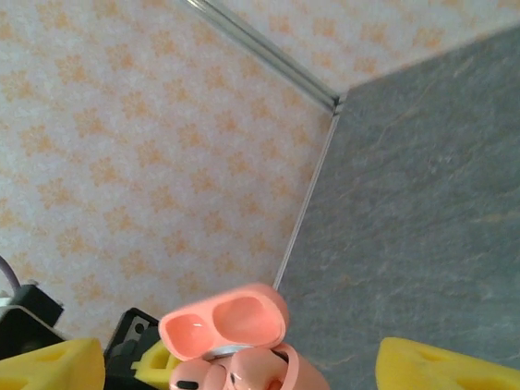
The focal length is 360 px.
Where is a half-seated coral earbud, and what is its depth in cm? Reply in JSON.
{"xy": [257, 369], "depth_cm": 11.0}
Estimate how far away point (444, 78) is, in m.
0.610
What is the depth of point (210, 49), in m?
0.769
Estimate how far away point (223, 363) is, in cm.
12.7
